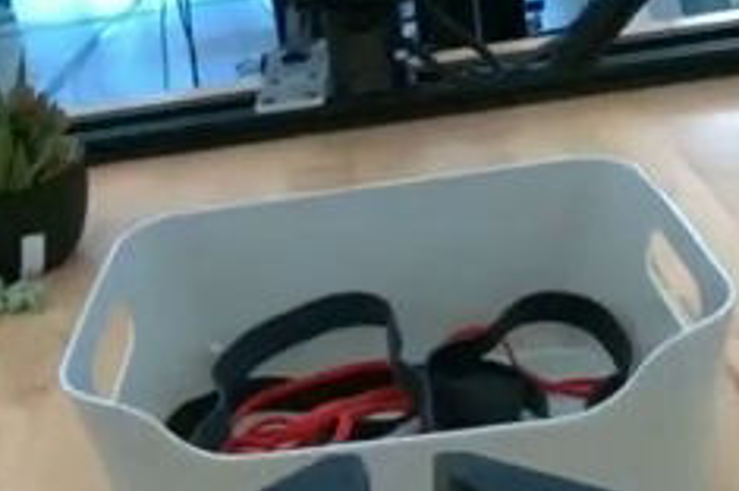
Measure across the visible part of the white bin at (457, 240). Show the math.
Physical size ~ 18.0 cm
Edges: (82, 424), (724, 335)
Size in the image = sqrt((724 - 82)**2 + (424 - 335)**2) = 648 px
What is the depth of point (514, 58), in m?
0.74
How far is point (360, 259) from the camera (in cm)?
40.2
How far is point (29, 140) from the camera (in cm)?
54.1
